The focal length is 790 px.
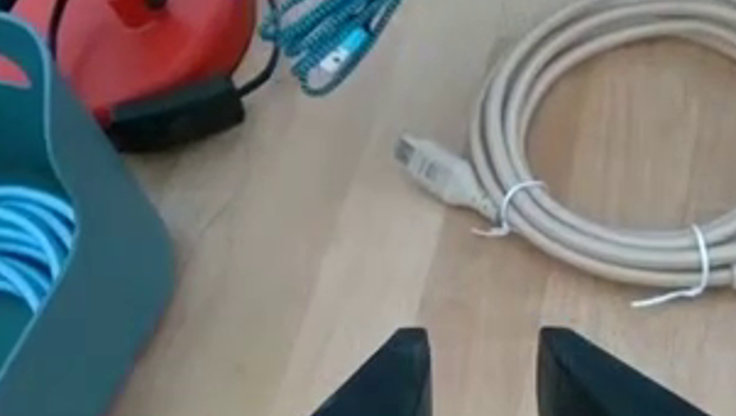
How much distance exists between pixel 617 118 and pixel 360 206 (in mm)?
116

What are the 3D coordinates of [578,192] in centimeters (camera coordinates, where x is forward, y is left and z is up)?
(31.9, -8.6, 0.6)

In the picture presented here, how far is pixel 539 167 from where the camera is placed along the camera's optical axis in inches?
13.00

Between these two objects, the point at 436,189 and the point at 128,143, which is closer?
the point at 436,189

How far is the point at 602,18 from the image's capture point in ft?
1.162

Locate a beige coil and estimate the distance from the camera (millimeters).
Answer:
[668, 135], 319 millimeters

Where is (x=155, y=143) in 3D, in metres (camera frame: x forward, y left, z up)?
(0.388, 0.102, 0.031)

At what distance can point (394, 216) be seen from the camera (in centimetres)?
34.0

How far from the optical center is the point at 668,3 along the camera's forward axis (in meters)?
0.347

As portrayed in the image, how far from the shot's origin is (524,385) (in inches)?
11.27

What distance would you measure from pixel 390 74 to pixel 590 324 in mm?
158

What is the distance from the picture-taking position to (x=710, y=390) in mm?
265

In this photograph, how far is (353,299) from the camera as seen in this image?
1.073ft

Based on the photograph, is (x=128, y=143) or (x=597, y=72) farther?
(x=128, y=143)

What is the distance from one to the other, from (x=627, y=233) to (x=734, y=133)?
2.55 inches

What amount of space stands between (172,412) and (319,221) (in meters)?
0.100

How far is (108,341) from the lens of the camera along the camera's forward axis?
1.032 feet

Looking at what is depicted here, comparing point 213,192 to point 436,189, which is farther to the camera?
point 213,192
